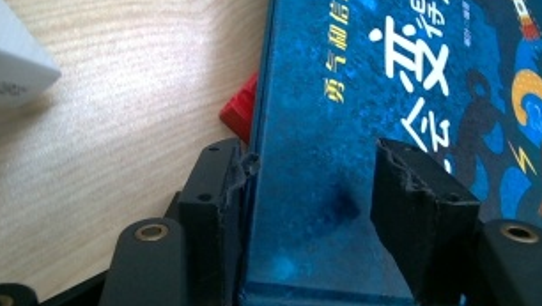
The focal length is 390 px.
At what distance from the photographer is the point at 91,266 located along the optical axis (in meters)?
0.098

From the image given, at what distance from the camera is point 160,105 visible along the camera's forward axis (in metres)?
0.117

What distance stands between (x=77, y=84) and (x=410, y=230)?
0.308ft

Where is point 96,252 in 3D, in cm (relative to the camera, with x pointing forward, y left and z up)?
(10.0, 4.6, -2.6)

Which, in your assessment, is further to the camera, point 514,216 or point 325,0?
point 514,216

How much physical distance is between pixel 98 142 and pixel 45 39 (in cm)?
3.1

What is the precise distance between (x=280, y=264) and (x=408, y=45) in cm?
9.9

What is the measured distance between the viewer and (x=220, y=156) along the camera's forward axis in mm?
89

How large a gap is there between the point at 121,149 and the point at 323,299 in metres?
0.068

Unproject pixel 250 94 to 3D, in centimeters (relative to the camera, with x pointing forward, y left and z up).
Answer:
(12.1, 0.6, 1.8)

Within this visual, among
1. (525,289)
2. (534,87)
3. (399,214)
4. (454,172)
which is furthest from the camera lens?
(534,87)

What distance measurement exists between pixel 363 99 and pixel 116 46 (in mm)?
76

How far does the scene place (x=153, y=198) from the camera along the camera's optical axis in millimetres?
110

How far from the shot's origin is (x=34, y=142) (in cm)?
9.8

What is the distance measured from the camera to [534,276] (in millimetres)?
58

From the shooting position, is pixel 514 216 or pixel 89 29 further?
pixel 514 216

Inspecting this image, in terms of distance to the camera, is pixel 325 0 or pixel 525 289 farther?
pixel 325 0

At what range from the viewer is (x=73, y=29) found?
109 mm

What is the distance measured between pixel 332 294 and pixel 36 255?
0.238 ft

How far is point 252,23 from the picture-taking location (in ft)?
0.467

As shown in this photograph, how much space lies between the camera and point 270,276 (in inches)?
3.41

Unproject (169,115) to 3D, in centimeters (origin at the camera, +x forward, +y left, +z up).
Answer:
(11.8, 3.1, 1.1)

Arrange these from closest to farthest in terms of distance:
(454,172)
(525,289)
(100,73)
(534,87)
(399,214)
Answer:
(525,289), (399,214), (100,73), (454,172), (534,87)
